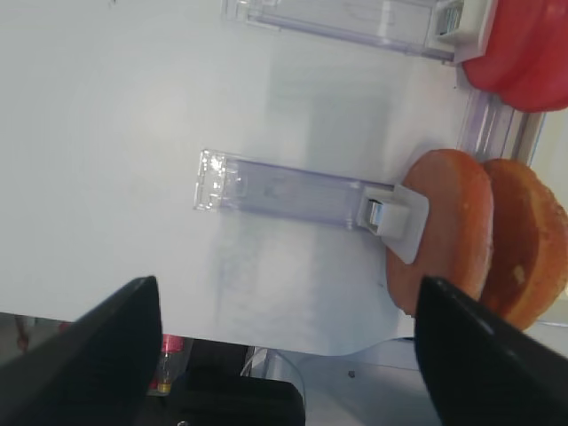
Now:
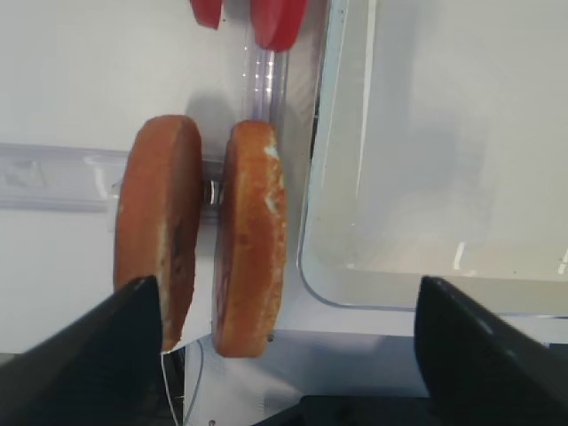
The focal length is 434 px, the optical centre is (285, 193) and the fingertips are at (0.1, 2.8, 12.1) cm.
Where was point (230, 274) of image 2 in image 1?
[532, 261]
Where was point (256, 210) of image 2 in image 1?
[550, 216]
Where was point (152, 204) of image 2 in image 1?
[485, 204]
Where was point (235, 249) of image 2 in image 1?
[540, 243]
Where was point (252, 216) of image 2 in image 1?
[548, 220]
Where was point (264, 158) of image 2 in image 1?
[539, 183]
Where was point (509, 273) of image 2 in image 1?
out of view
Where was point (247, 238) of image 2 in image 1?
[548, 235]
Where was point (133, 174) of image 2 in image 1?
[466, 182]
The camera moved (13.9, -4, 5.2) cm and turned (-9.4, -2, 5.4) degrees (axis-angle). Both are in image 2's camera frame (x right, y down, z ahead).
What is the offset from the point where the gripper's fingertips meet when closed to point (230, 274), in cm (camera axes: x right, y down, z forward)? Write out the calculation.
Match in image 1: (532, 261)
Lens distortion: small
Corrected for the turn = (532, 261) rotated by (9.4, 2, -5.4) degrees = (552, 166)
Parallax in x = 552 - 230 = 322 px
Pixels from centre = 552 - 285 = 267 px
Depth = (focal length * move right - pixels from centre * move ahead) / parallax = (434 * 13.9 - 267 * 5.2) / 322 = (6032.6 - 1388.4) / 322 = 4644.2 / 322 = 14.4 cm
Right of the camera = (x - centre x) * depth / focal length = (230 - 285) * 14.4 / 434 = -1.8 cm
Down from the camera = (y - centre y) * depth / focal length = (274 - 193) * 14.4 / 434 = 2.7 cm
Offset = (right, down, depth) - fingertips = (-1.8, 2.7, 14.4) - (0.1, 2.8, 12.1) = (-1.9, -0.1, 2.3) cm
If I closed now, would that point be between the fingertips? no
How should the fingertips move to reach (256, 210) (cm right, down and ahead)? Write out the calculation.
Match in image 1: (550, 216)
Lens distortion: small
Corrected for the turn = (550, 216) rotated by (9.4, 2, -5.4) degrees = (572, 118)
Parallax in x = 572 - 256 = 316 px
Pixels from centre = 572 - 285 = 287 px
Depth = (focal length * move right - pixels from centre * move ahead) / parallax = (434 * 13.9 - 287 * 5.2) / 316 = (6032.6 - 1492.4) / 316 = 4540.2 / 316 = 14.4 cm
Right of the camera = (x - centre x) * depth / focal length = (256 - 285) * 14.4 / 434 = -1.0 cm
Down from the camera = (y - centre y) * depth / focal length = (210 - 193) * 14.4 / 434 = 0.6 cm
Offset = (right, down, depth) - fingertips = (-1.0, 0.6, 14.4) - (0.1, 2.8, 12.1) = (-1.1, -2.2, 2.3) cm
If I closed now, would that point be between the fingertips? no
